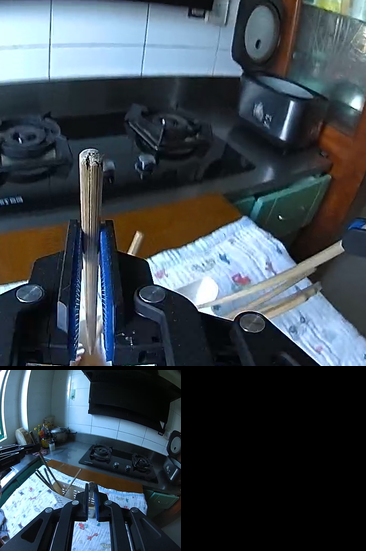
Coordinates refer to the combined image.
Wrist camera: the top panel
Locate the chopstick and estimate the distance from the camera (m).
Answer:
(90, 197), 0.107 m

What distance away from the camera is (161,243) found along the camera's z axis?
1.939 ft

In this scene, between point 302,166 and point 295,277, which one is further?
point 302,166

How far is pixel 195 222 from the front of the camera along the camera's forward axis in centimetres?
66.5

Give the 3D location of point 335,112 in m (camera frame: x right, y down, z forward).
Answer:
(0.598, -0.240, 1.123)

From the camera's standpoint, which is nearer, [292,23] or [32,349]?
[32,349]

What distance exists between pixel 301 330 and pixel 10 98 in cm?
95.1

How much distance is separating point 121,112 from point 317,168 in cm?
71.0

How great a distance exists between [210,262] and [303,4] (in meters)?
1.081

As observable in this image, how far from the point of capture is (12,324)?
64mm

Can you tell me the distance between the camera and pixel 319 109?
1.030m

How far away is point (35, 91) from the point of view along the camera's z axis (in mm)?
889

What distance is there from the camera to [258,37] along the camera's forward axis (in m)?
1.084

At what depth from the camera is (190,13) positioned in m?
1.062

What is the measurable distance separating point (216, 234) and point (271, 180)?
0.344m

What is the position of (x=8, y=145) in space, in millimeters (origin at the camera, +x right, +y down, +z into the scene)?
(-406, -85, 682)

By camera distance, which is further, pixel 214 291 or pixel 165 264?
pixel 165 264

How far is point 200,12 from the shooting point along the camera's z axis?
108.1 cm
